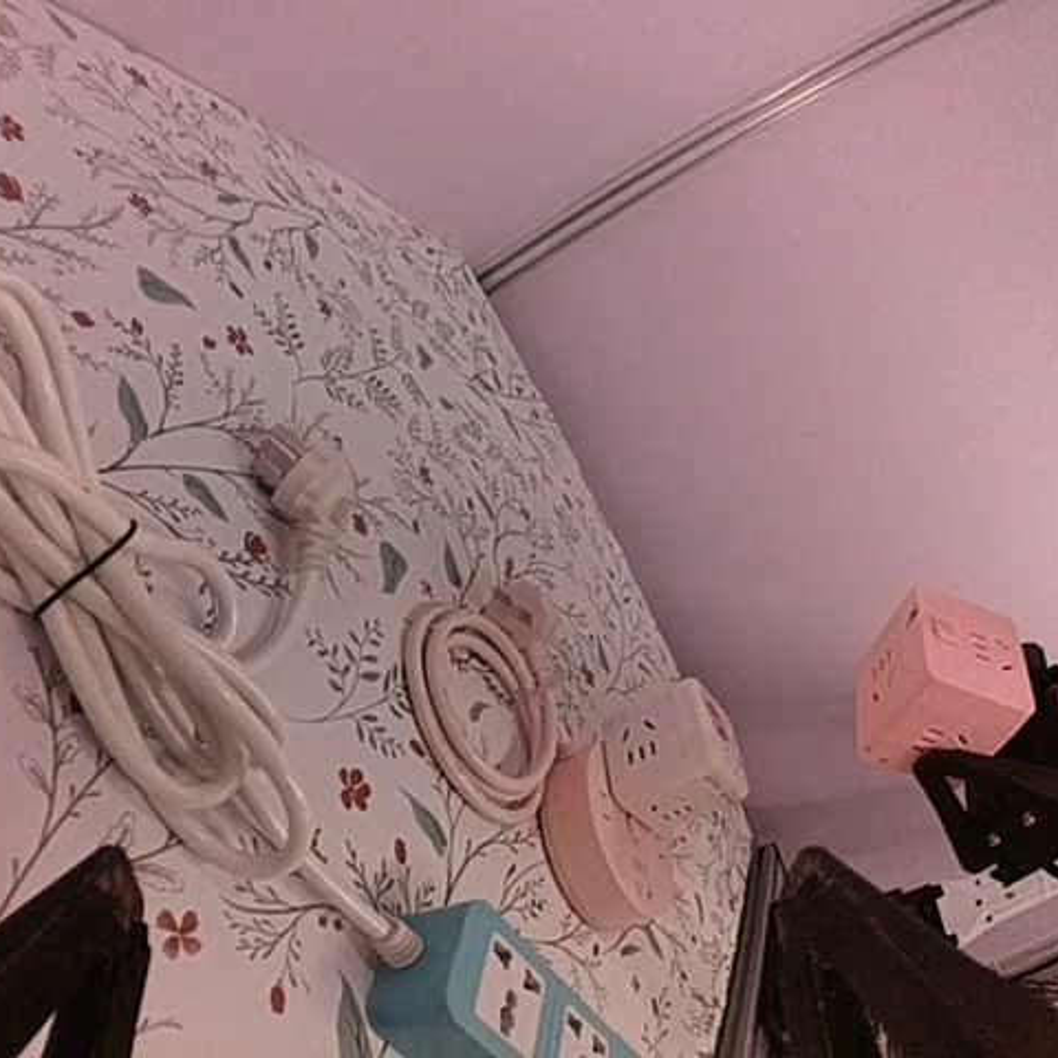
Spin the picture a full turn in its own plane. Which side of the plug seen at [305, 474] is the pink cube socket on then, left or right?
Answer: right
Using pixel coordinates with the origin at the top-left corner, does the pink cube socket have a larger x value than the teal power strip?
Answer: yes
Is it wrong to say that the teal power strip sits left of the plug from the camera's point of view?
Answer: yes
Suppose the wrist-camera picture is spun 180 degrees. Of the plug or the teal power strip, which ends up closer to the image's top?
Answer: the teal power strip
